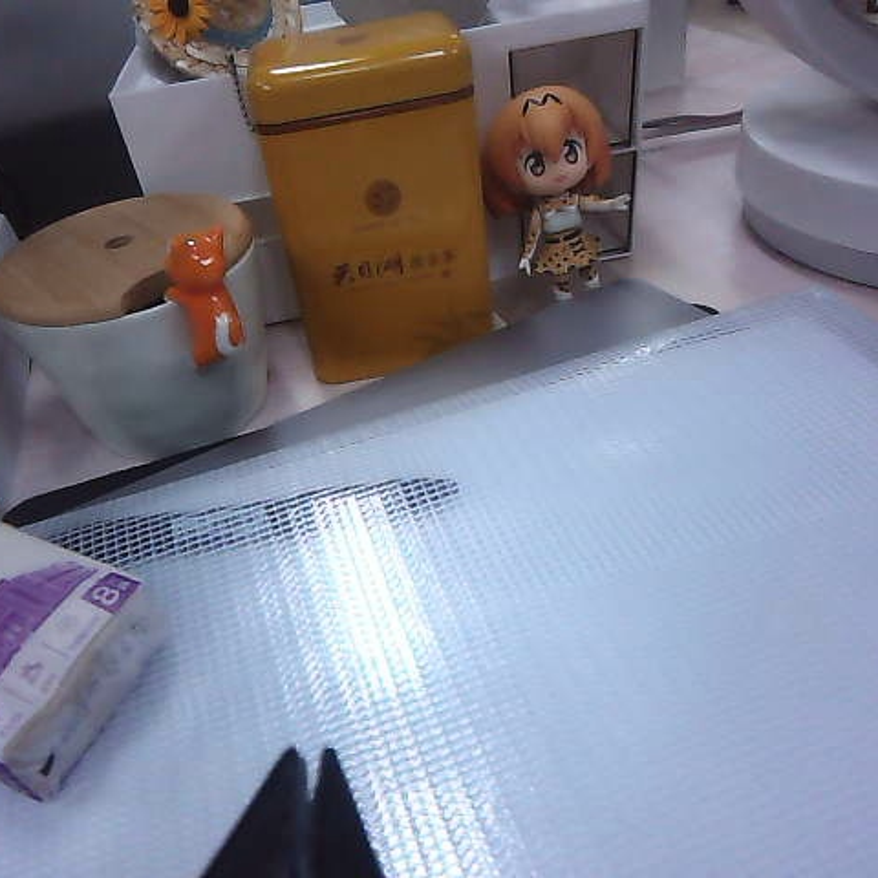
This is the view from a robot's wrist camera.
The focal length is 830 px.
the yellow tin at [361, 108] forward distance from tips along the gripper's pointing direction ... 27.3 centimetres.
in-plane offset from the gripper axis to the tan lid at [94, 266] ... Left by 11.4 centimetres, then down by 3.2 centimetres.
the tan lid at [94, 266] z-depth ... 32.7 centimetres.
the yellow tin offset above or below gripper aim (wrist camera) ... Up by 2.2 centimetres.
